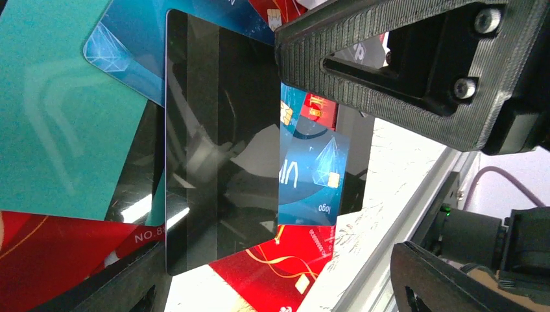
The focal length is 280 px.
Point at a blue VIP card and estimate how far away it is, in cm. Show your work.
Pixel: (314, 159)
Opposite edges: (311, 225), (315, 123)
Size in pixels = sqrt((315 - 311)**2 + (225 - 123)**2) = 102 px
Real size ~ 5.4 cm
Distance = focal length * real size / size in pixels = 280 * 5.4 / 102 = 14.8 cm
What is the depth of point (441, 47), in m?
0.101
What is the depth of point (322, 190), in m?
0.154
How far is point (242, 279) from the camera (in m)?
0.125
